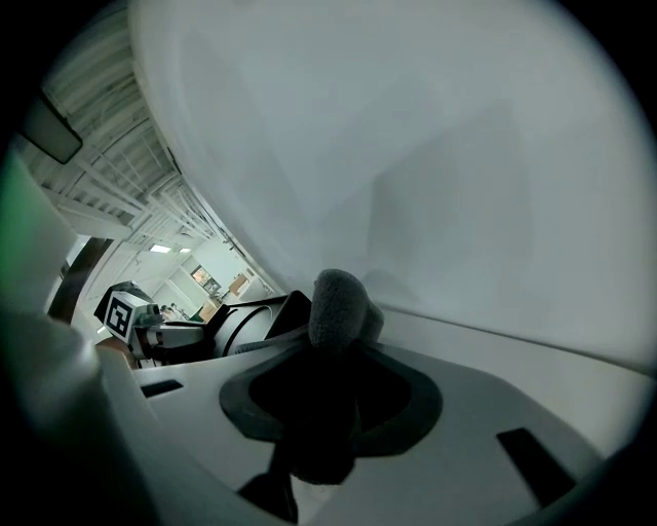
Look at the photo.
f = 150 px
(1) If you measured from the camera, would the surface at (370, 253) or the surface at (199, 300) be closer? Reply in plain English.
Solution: The surface at (370, 253), I think.
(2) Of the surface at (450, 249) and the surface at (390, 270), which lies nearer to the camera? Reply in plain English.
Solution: The surface at (450, 249) is closer to the camera.
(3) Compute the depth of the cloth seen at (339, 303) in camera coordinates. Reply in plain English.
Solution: About 10 cm.
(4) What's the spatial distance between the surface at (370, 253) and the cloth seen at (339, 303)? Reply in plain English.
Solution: Somewhere around 7 cm.
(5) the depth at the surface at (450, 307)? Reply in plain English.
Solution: I'd say 12 cm.
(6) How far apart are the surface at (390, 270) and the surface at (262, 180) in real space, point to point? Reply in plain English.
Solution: roughly 19 cm
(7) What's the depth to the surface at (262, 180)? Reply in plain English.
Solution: Around 18 cm.
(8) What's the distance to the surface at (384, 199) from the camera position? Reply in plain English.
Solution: It's roughly 10 cm from the lens.
